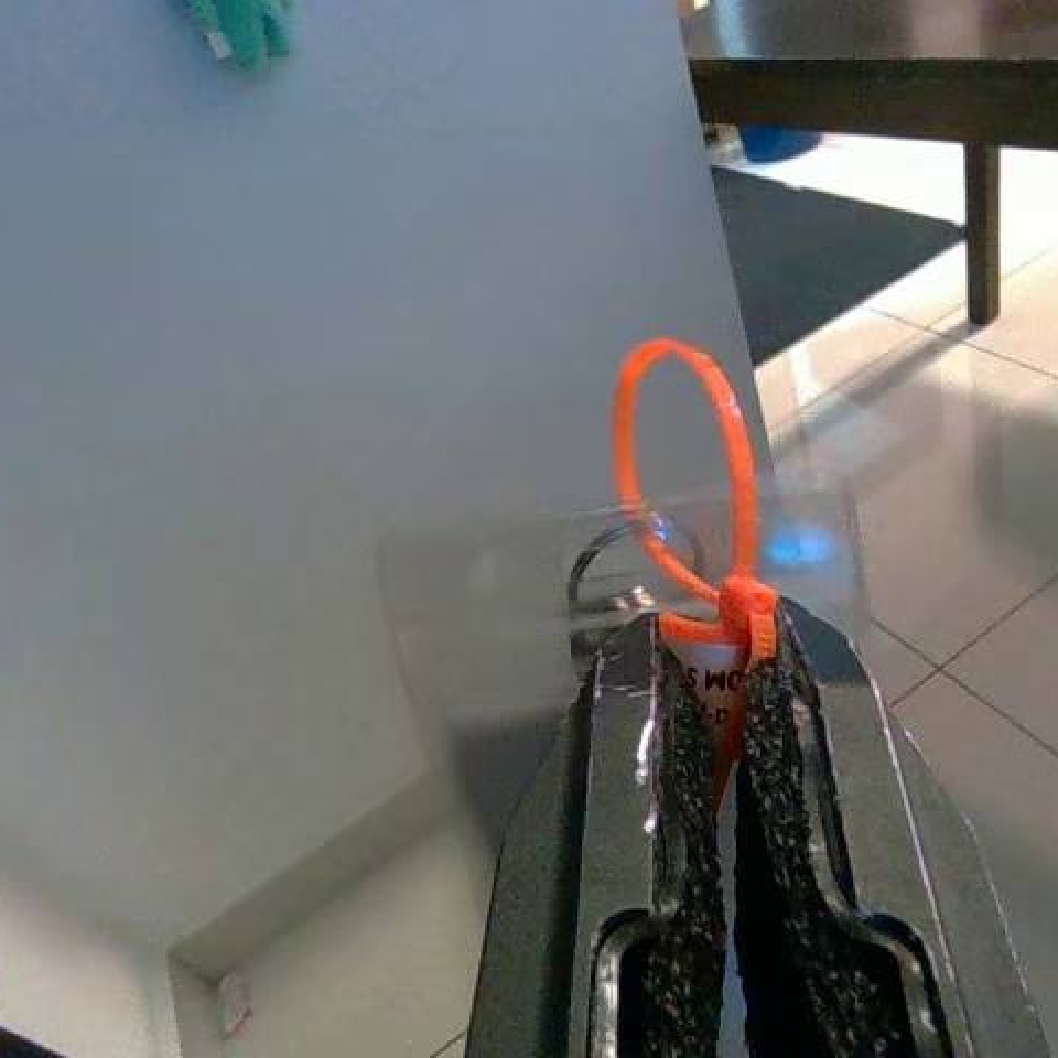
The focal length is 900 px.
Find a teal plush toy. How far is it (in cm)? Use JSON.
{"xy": [245, 31], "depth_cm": 54.6}
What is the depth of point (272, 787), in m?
0.840
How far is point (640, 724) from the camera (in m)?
0.080
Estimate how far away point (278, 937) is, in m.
0.918
